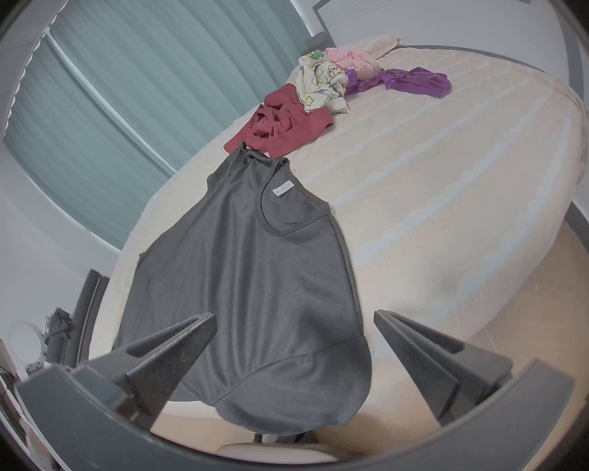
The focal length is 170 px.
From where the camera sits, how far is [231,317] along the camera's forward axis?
0.179 metres

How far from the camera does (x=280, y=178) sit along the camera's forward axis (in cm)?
28.8

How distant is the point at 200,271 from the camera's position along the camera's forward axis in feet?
0.855

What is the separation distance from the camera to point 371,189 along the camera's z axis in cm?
19.2

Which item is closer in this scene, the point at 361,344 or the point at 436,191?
the point at 361,344

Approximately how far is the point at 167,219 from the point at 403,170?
711 millimetres

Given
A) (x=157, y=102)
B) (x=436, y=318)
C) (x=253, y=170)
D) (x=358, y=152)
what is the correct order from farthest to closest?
(x=157, y=102) > (x=253, y=170) > (x=358, y=152) > (x=436, y=318)

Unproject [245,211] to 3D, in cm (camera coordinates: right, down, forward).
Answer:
(-8.4, -4.0, 28.7)

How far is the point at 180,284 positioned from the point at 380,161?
0.376 m

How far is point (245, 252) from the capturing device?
232mm

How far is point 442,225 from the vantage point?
13.1 centimetres

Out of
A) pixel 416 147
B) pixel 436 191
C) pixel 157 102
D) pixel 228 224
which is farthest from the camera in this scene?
pixel 157 102

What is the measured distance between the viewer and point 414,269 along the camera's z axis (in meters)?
0.128

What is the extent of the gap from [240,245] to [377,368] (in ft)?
0.708

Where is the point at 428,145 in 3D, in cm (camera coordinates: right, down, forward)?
(18.0, -11.7, 18.0)

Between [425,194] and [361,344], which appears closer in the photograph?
[361,344]

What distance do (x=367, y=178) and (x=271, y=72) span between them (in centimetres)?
163.3

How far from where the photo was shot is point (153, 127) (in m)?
1.089

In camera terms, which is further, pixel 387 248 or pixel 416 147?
pixel 416 147

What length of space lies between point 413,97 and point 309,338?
0.447 meters

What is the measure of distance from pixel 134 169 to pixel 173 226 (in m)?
1.610

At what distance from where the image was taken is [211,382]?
0.487ft

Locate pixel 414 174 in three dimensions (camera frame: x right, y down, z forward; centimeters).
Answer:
(14.1, -7.0, 17.2)
